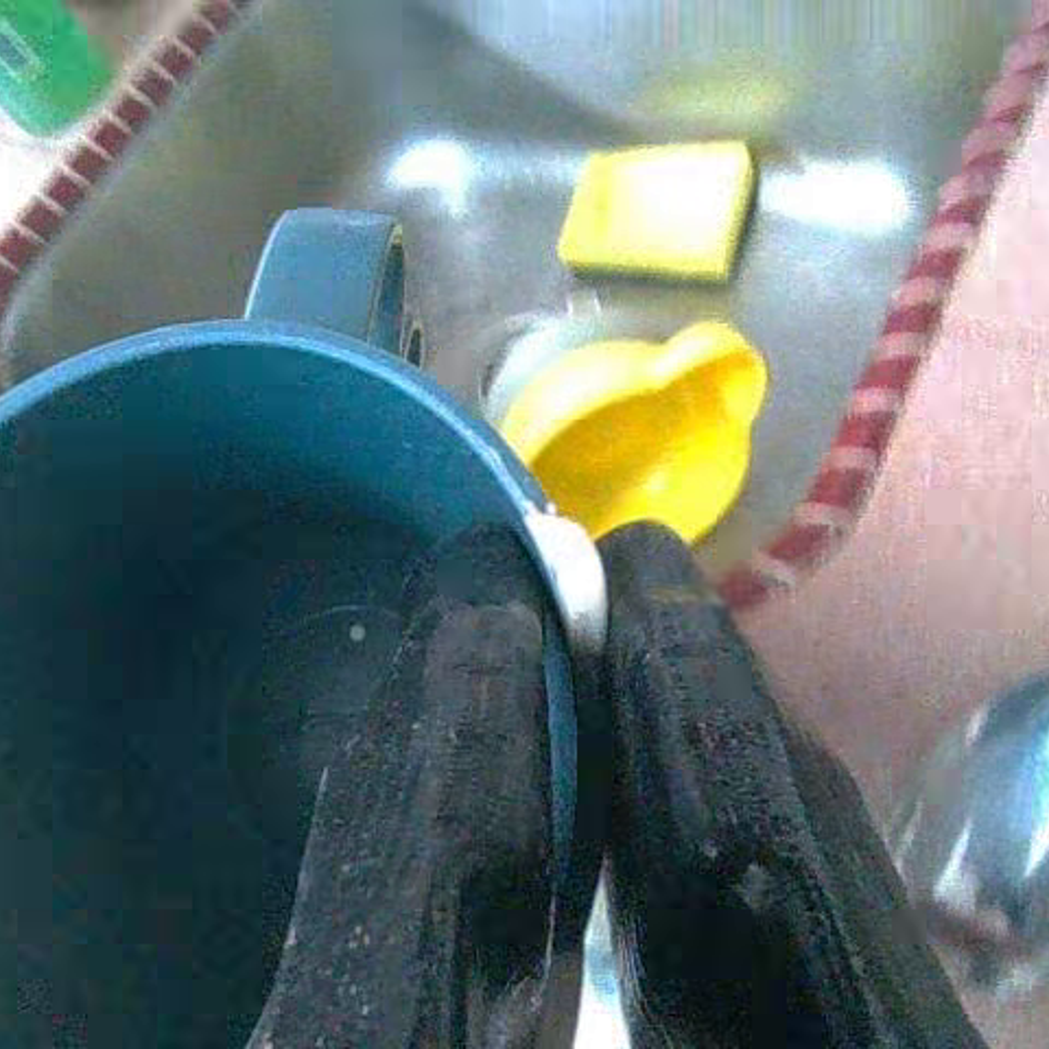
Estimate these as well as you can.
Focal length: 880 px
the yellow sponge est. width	3.8 inches
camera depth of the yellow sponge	18.0 inches
